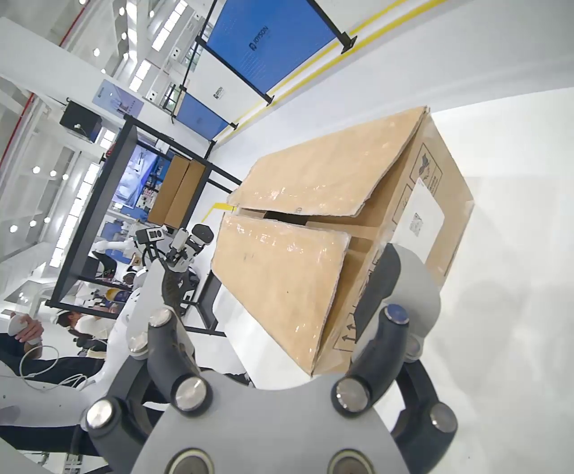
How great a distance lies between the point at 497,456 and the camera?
167mm

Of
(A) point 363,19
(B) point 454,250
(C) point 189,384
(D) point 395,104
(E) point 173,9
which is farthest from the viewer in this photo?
(E) point 173,9

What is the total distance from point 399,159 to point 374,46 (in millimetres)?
2153

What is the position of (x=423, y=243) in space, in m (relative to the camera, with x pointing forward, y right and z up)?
(0.209, 0.139, -0.007)

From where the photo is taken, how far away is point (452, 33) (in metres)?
1.09

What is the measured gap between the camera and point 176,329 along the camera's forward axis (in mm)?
78

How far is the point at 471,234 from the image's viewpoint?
24.8 cm

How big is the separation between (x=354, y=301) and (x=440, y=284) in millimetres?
149

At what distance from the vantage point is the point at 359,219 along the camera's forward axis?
192 mm

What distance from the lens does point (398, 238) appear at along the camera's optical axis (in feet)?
0.61

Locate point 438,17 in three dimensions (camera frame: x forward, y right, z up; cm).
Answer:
(122.0, 101.1, 142.3)

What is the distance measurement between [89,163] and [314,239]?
18.489 feet

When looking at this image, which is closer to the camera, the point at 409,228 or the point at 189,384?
the point at 189,384

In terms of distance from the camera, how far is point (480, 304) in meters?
0.22

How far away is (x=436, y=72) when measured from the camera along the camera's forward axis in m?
1.09

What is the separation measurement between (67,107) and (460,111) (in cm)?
432.4

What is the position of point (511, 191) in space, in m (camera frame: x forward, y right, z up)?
(0.227, 0.261, 0.053)

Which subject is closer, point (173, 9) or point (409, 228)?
point (409, 228)

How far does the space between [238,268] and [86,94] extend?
4.03m

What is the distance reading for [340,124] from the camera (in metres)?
1.56

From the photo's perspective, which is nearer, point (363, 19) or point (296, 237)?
point (296, 237)

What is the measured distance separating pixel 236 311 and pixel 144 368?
1.795 feet

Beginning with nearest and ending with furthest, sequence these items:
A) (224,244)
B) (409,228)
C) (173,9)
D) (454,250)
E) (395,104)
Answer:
(409,228), (454,250), (224,244), (395,104), (173,9)
